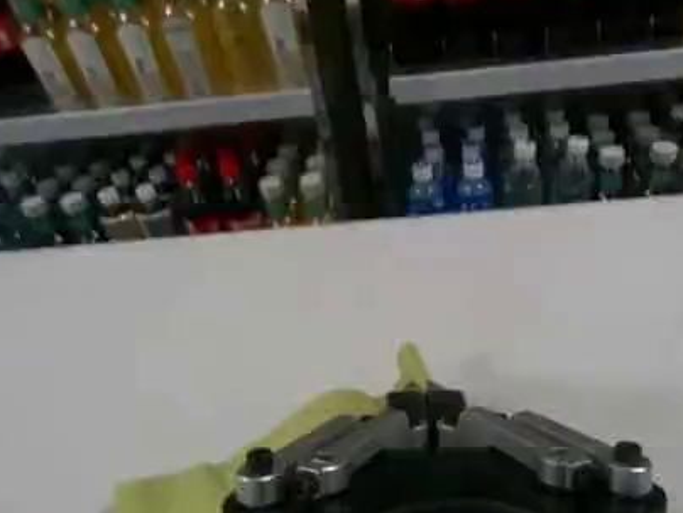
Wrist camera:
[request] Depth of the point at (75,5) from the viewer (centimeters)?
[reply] 86.8
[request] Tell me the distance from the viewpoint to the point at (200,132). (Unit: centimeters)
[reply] 106.4
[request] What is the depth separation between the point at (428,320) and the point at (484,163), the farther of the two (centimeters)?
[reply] 63.7
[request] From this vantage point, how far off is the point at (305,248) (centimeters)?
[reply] 36.5
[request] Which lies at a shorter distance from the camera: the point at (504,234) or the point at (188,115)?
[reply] point at (504,234)
